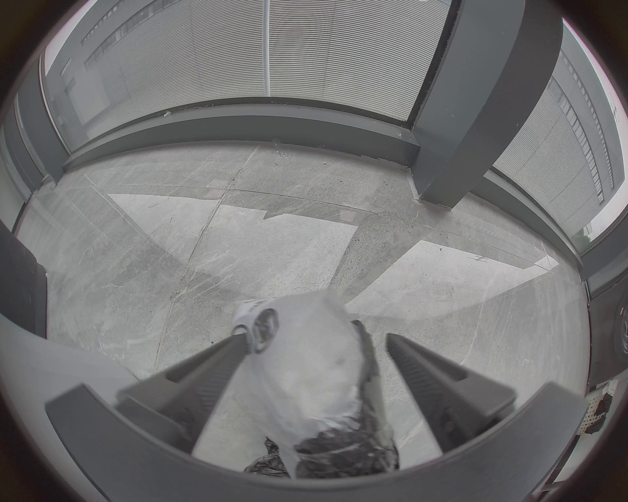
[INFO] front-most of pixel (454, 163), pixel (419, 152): Pixel (454, 163).
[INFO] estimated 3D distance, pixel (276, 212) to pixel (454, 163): 221 millimetres.
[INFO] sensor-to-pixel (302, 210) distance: 205 millimetres.
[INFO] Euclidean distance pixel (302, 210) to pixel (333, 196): 51 millimetres.
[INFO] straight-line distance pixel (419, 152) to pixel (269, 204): 229 millimetres.
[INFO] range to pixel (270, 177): 203 millimetres.
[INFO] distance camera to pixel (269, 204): 198 millimetres.
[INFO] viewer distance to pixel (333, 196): 224 millimetres.
